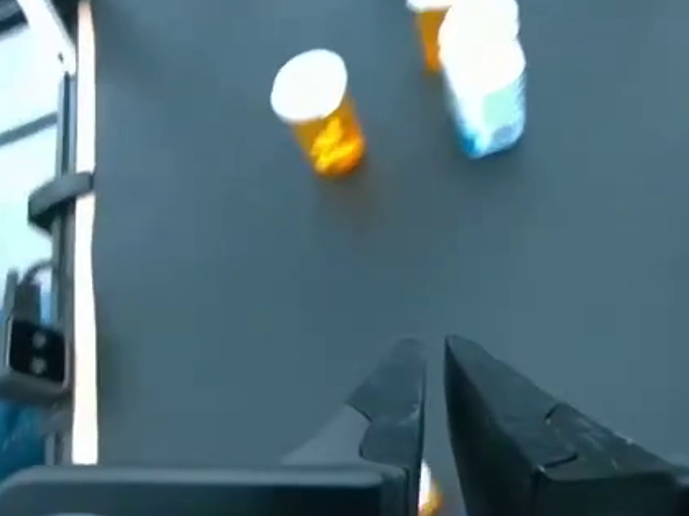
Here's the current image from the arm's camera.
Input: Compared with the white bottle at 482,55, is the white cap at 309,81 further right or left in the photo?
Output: left
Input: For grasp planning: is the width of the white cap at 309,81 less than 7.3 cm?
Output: Yes
